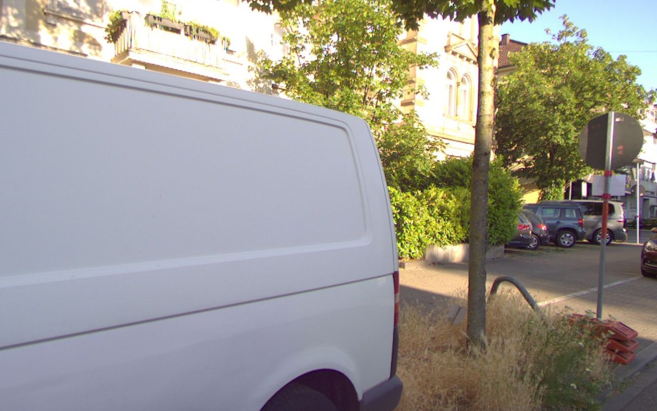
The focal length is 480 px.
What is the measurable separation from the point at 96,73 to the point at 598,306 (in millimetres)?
8156

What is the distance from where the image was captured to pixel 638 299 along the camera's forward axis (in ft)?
28.5

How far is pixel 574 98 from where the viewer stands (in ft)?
77.2

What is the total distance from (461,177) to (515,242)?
3.50 m

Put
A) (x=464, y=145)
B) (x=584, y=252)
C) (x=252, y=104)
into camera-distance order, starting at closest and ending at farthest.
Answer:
(x=252, y=104) → (x=584, y=252) → (x=464, y=145)

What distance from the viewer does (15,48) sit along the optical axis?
4.13ft

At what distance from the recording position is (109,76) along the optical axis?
1.57m

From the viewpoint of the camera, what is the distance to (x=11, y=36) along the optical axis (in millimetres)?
1284

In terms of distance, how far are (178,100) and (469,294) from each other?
24.3 ft

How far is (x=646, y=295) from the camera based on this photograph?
9.14 meters

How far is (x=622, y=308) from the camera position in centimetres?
779

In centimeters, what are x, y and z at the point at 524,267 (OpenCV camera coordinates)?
(452, 141, 1188)

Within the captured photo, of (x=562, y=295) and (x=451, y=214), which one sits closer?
(x=562, y=295)

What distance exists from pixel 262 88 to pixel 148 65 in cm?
58

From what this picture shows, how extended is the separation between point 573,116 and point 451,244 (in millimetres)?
16297

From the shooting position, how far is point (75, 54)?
58.5 inches

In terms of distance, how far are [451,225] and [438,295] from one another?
4680 mm

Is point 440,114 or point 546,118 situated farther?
point 546,118

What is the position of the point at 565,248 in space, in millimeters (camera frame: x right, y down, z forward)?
(8367, 1481, 18304)

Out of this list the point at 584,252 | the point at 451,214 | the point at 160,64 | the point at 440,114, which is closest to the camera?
the point at 160,64

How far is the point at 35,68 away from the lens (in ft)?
4.22

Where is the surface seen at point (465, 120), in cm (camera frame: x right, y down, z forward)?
(658, -400, 2461)

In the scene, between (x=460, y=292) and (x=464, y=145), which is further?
(x=464, y=145)
